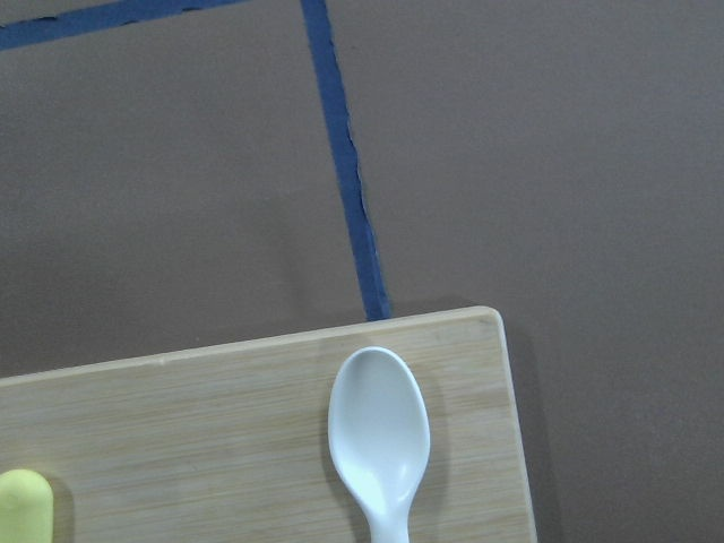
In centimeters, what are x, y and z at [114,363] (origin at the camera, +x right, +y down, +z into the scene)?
(-8.7, 3.1, 18.6)

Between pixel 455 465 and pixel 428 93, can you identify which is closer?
pixel 455 465

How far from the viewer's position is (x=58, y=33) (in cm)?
20.1

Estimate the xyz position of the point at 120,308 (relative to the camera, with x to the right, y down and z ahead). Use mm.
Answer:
(-91, 13, 198)

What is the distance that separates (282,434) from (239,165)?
0.100 m

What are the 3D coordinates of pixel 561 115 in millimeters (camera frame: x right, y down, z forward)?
(77, -61, 202)

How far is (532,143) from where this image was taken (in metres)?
0.202

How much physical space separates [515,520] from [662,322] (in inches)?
3.66

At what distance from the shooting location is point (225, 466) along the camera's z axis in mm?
181

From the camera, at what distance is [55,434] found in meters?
0.181

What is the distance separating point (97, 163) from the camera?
0.657 feet

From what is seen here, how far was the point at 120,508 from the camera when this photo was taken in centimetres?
18.0

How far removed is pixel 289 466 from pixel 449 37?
0.169 metres

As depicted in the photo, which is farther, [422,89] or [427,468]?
[422,89]

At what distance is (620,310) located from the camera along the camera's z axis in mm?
200

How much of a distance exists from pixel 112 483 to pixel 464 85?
192 mm

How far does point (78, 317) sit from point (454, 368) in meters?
0.140

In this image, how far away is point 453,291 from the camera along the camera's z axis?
19.9 cm

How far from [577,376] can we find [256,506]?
0.413ft

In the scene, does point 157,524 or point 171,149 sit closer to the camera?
point 157,524

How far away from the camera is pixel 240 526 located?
180 millimetres
